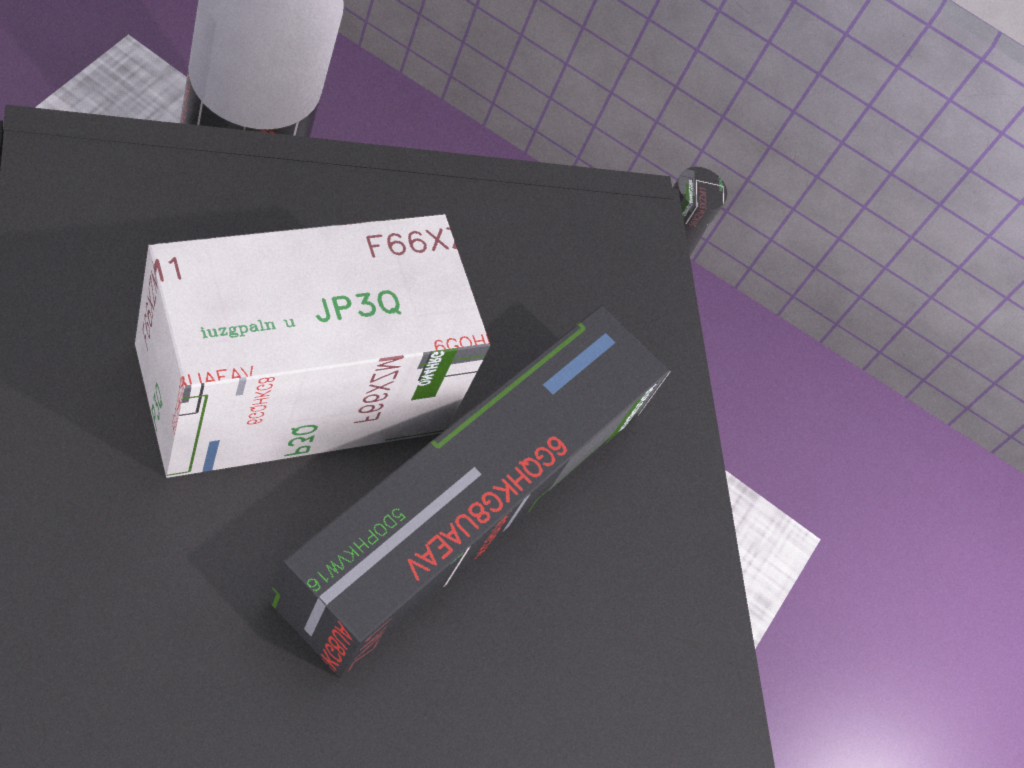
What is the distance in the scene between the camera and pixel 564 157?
57.06 inches

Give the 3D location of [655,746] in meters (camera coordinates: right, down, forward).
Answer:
(0.058, 0.147, 0.623)

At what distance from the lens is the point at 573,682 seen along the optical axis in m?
0.63

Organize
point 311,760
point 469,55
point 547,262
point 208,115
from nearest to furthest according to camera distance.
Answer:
point 311,760
point 547,262
point 208,115
point 469,55

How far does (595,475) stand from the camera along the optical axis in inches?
26.68

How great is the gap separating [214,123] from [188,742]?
1.730ft

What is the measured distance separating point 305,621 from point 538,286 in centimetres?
20.9

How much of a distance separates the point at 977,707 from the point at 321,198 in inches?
26.30

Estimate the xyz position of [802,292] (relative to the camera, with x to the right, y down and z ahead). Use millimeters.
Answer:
(269, -85, 1421)

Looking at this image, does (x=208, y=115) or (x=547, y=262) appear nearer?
(x=547, y=262)

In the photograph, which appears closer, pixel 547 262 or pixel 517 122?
pixel 547 262

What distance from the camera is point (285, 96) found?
971 mm

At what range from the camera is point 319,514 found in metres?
0.63

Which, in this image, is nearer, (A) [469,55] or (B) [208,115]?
(B) [208,115]

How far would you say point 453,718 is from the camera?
605 mm

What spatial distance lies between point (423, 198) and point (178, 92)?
0.52m

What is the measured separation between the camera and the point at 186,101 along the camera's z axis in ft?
3.33

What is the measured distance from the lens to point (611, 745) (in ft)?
2.03

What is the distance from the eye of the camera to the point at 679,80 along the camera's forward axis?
1313mm

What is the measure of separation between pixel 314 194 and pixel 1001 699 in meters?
0.69

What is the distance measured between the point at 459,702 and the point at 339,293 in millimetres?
168

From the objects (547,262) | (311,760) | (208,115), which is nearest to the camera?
(311,760)

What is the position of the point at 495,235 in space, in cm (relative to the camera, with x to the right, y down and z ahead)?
(-0.8, -7.0, 72.8)
